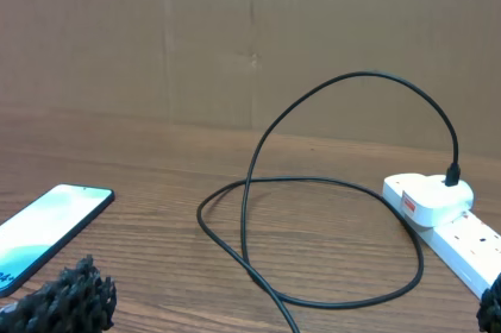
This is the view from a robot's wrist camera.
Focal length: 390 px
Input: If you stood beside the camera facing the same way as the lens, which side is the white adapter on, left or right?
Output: right
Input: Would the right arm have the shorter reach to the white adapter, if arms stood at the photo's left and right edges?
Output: yes
